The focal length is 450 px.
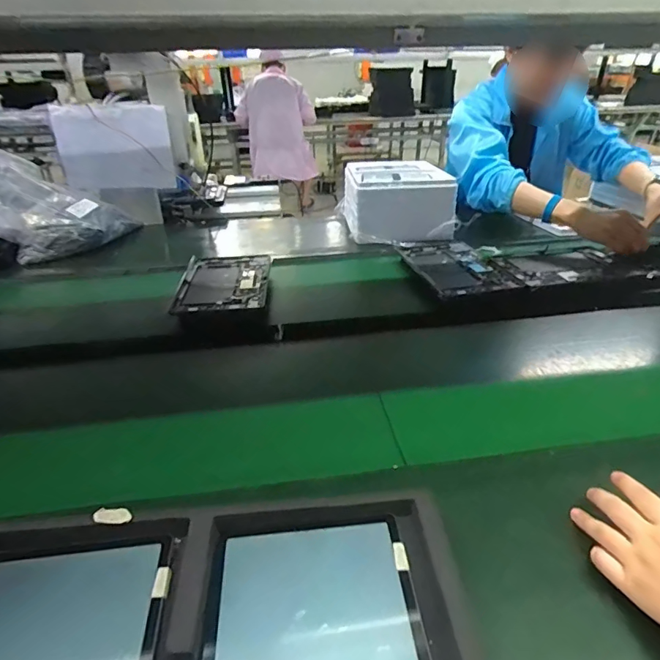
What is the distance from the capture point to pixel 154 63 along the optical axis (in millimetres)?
1319

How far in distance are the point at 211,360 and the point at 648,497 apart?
577 millimetres

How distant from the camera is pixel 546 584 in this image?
1.269 ft

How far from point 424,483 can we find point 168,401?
0.427 meters

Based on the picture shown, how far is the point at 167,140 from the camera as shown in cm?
121.4

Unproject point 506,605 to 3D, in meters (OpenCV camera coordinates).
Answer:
(0.145, 0.225, 0.367)

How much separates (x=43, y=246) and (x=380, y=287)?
29.43 inches

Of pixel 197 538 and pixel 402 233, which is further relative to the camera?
pixel 402 233

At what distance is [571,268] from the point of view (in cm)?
88.5

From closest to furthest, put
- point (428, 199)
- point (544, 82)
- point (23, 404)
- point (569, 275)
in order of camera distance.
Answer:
point (23, 404) → point (569, 275) → point (428, 199) → point (544, 82)

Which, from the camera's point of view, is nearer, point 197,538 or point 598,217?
point 197,538

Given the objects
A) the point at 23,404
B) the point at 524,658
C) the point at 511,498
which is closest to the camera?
the point at 524,658

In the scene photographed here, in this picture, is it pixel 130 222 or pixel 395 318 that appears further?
pixel 130 222

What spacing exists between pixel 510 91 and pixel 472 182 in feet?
0.935

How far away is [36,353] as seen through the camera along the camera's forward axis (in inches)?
27.71

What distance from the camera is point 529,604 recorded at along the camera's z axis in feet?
1.217

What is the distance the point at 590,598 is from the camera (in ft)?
1.248

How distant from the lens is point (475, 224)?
1247 millimetres

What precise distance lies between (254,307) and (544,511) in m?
0.536

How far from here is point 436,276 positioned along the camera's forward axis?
869mm

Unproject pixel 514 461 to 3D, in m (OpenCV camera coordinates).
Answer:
(0.208, 0.148, 0.506)

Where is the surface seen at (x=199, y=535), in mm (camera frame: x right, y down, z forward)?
(-113, 179, 390)

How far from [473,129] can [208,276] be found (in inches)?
30.30
